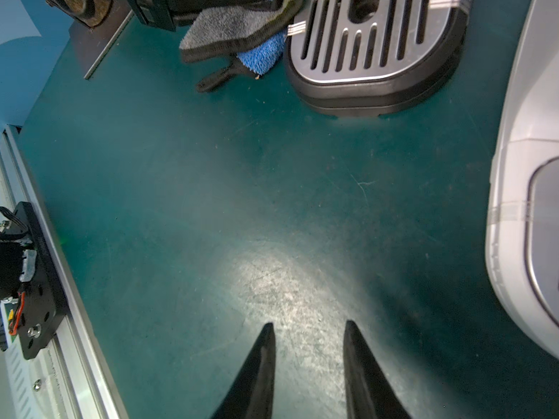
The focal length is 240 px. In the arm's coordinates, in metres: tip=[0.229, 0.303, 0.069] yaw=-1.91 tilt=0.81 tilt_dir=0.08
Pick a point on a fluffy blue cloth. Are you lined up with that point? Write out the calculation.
Fluffy blue cloth: at (259, 59)
Spot straight below the gripper: (304, 346)
Error right in the picture ~ -0.056 m
Error up in the picture ~ 0.184 m
Picture right, in the arm's axes = (cos(yaw), sin(yaw)) = (cos(-1.91), sin(-1.91)) = (-0.333, -0.943)
Picture up, in the arm's axes = (-sin(yaw), cos(yaw)) = (0.943, -0.333)
Move = error right * picture right + error up * picture up = -0.056 * (-0.333, -0.943) + 0.184 * (0.943, -0.333) = (0.192, -0.008) m
New position = tip + move = (0.229, 0.303) + (0.192, -0.008) = (0.421, 0.295) m
Length of the move = sqrt(0.192**2 + (-0.008)**2) = 0.192 m
Lined up (within 0.02 m)? 0.192 >= 0.02, so no
